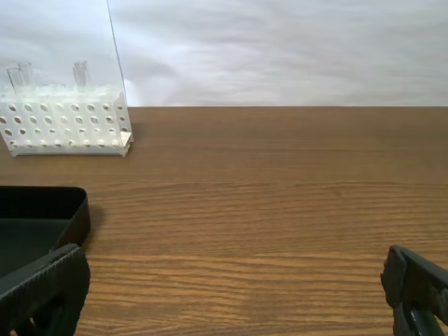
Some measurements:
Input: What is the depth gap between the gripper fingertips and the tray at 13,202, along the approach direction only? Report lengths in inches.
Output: 7 inches
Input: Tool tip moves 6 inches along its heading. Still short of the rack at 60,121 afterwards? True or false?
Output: true
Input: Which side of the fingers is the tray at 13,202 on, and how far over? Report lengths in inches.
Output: left 10 inches
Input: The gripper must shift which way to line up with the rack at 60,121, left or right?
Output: left
